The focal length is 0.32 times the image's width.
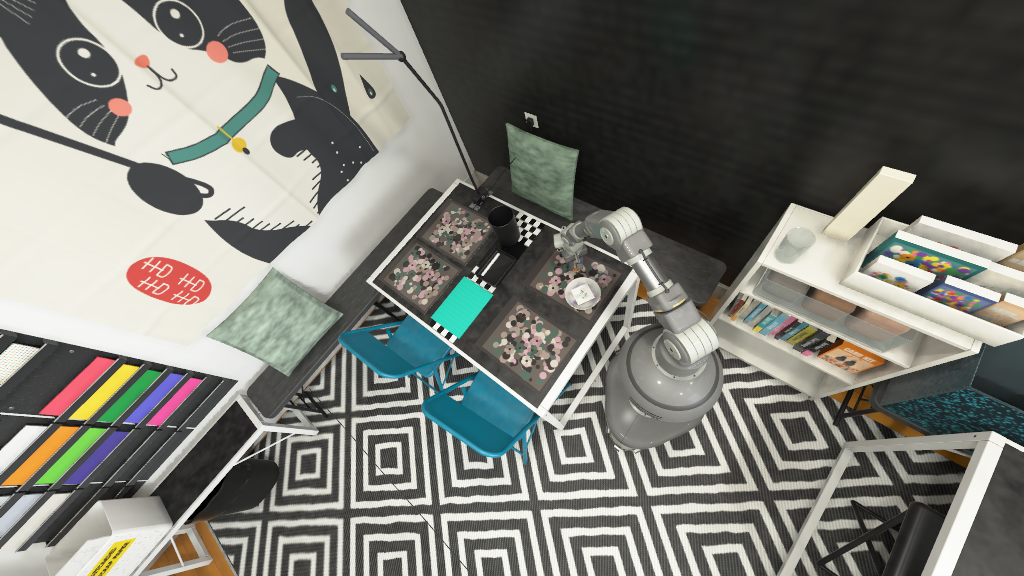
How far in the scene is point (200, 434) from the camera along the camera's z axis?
6.831 feet

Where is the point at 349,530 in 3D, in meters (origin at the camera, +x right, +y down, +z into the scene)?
(-0.931, 1.390, 2.059)

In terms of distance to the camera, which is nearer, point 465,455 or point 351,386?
point 465,455

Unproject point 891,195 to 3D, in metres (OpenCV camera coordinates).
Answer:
(1.073, -0.262, 1.016)

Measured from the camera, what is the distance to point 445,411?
1501mm

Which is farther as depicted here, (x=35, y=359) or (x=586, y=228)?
(x=35, y=359)

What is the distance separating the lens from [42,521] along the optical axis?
1.636 meters

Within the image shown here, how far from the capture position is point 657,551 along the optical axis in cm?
171.3

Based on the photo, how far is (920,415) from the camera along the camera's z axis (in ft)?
4.295

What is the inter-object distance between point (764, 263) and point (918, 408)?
771 millimetres

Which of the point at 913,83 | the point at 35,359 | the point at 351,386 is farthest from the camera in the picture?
the point at 351,386

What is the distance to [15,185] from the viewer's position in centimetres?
113.6

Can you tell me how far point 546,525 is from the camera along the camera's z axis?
185.7 cm

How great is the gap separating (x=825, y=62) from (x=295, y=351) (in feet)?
8.256

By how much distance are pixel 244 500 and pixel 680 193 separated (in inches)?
115.54

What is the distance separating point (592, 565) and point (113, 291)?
2.426 m

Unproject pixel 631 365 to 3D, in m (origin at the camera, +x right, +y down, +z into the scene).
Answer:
(0.402, 0.261, 1.209)

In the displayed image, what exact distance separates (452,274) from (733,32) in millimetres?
1344

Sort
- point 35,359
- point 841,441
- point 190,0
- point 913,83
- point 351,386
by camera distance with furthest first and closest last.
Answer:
point 351,386 → point 841,441 → point 35,359 → point 190,0 → point 913,83

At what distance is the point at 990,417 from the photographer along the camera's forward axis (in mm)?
1110

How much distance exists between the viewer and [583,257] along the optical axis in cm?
162.2

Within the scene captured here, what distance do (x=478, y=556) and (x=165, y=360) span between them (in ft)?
6.032
